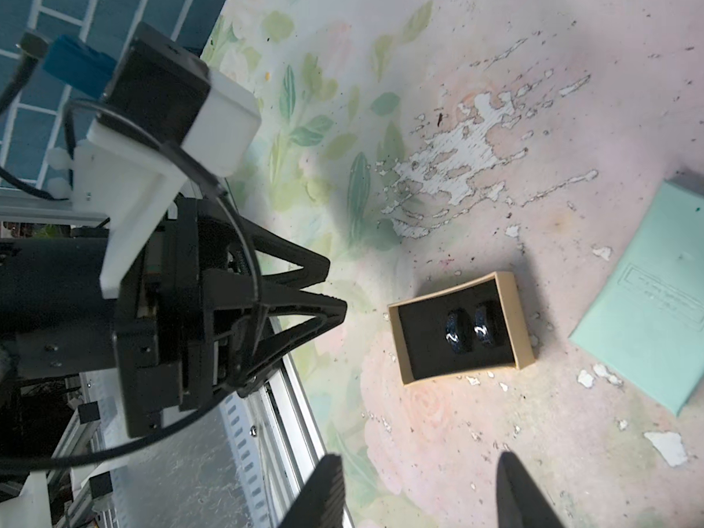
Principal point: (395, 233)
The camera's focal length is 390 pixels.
<question>From the gripper camera's point of view, where exactly is the black foam insert? Please answer with x, y, z in centimetres using the axes x right, y down, z forward.</question>
<answer>(1.0, 4.0, 23.9)</answer>
